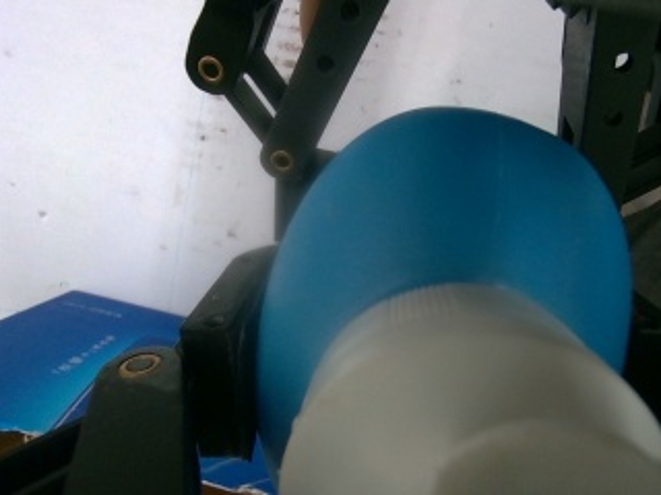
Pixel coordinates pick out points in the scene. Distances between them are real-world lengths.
The spot at (294, 44) and the spot at (540, 236) are 12 inches apart.
In camera coordinates, the spot at (71, 244) has a depth of 15 inches.
Seen from the camera, of the spot at (540, 236) and the spot at (589, 394) the further one is the spot at (540, 236).
From the viewpoint of this photo, the spot at (21, 232) is 15 inches away.
In this image, the depth of the spot at (631, 366) is roughly 3 inches.
The segment joining the spot at (172, 454) and the spot at (631, 366) has a length of 3 inches.
Taking the spot at (172, 454) as the reference, the spot at (294, 44) is farther away by 10 inches.
